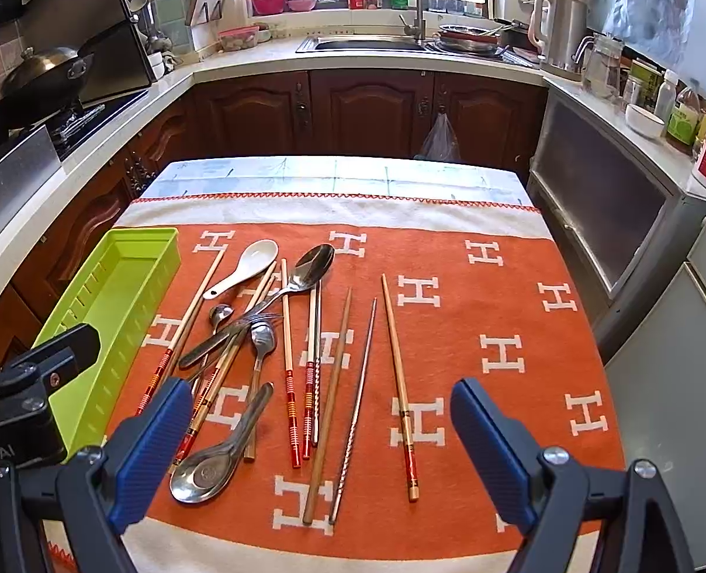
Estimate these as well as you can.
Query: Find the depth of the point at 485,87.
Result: 893 millimeters
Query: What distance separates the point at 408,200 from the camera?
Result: 499 millimeters
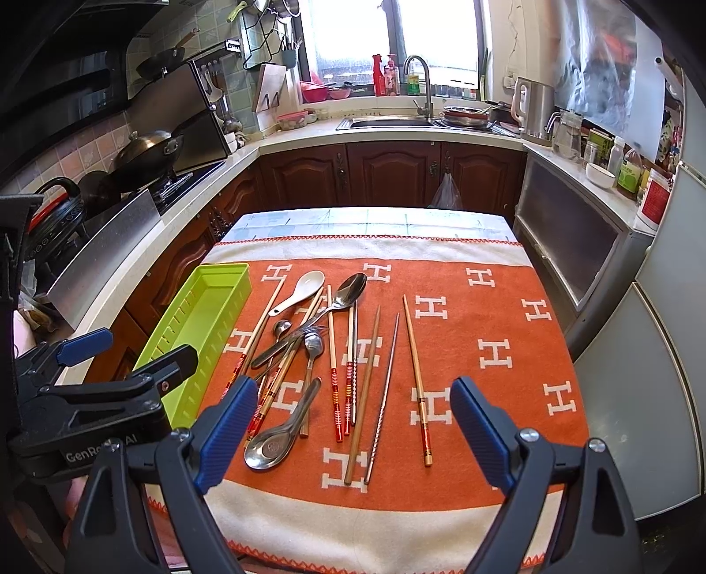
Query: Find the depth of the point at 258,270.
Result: 466 millimeters
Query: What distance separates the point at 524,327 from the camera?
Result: 330 millimeters
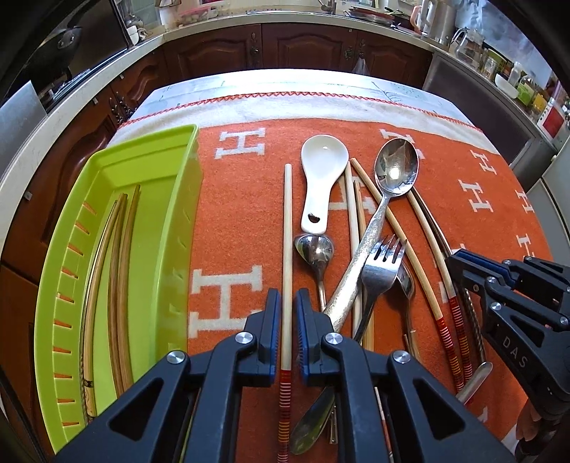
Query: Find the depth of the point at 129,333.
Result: 111 millimeters
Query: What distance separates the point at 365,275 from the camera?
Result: 122 millimeters
